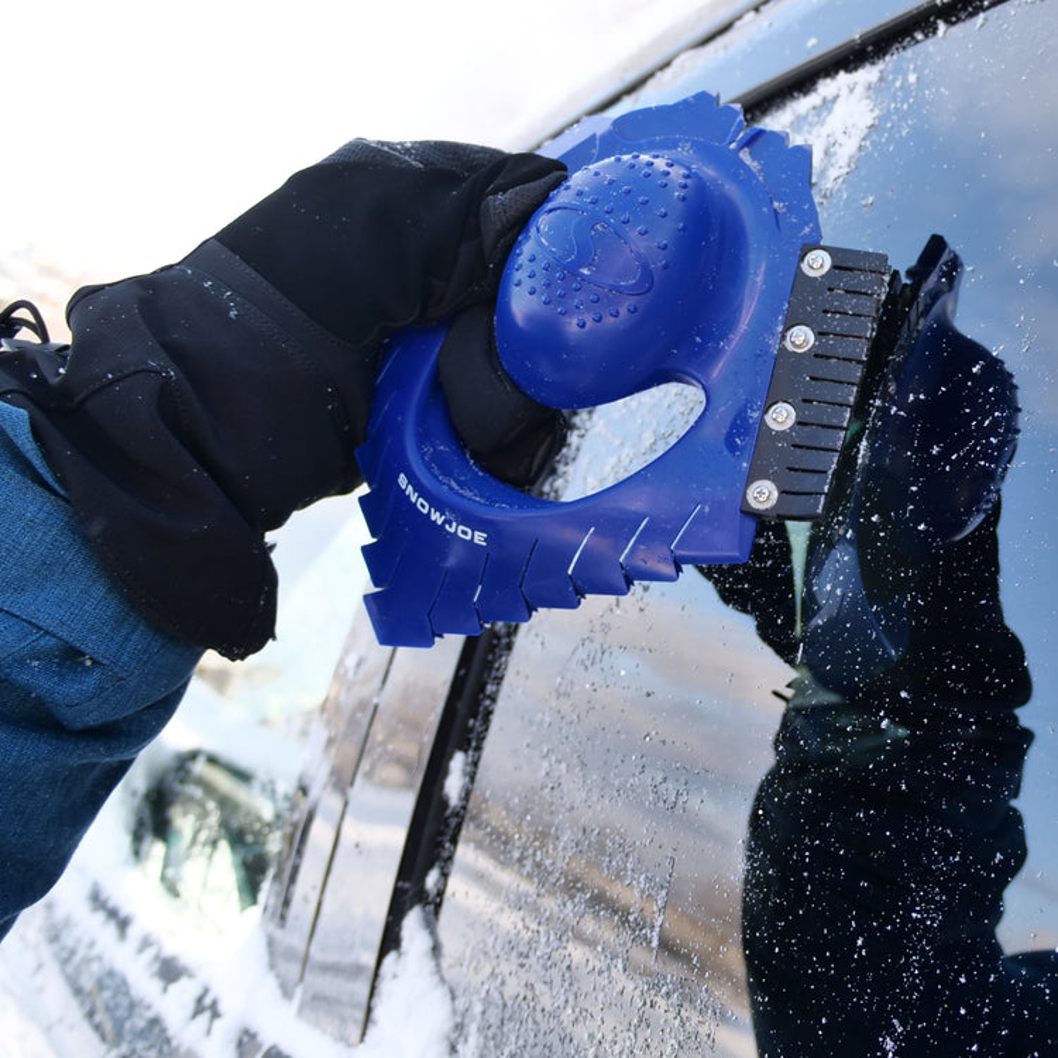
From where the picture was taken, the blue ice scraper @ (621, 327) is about 50.4 cm away.
